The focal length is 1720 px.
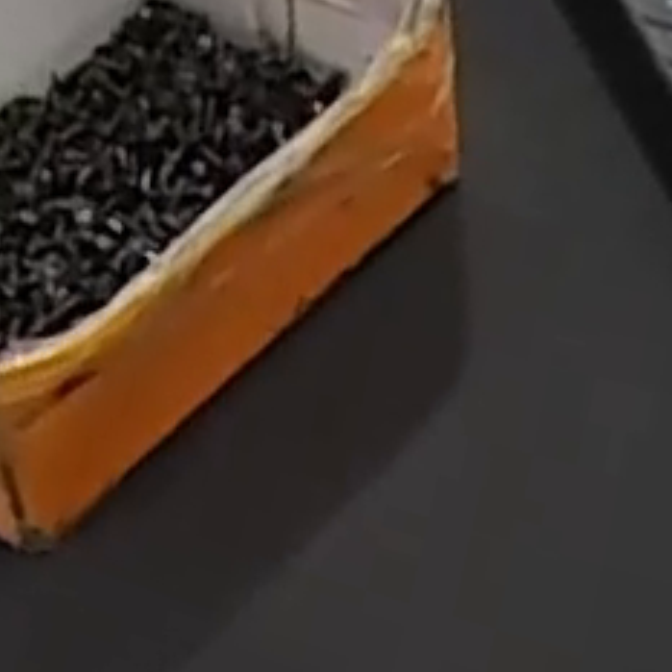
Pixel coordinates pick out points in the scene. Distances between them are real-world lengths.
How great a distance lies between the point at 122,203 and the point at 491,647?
173mm

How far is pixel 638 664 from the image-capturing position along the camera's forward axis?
42.1 centimetres

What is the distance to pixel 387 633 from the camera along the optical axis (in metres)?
0.435

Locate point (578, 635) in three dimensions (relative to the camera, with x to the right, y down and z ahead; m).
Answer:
(0.061, 0.075, 0.427)

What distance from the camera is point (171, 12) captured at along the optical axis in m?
0.560

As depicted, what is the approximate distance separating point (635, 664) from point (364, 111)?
155mm

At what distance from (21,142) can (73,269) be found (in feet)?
0.181

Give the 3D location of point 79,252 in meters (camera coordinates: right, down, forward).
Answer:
(-0.073, -0.024, 0.495)

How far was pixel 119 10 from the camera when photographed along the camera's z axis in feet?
1.840

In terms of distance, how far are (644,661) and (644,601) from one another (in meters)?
0.015

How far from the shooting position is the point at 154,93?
1.747ft

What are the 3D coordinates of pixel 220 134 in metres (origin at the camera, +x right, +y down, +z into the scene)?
(-0.035, -0.060, 0.523)

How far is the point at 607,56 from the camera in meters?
0.543

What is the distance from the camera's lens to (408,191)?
1.663ft

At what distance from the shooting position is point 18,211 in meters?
0.502

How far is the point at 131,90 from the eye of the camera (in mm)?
533
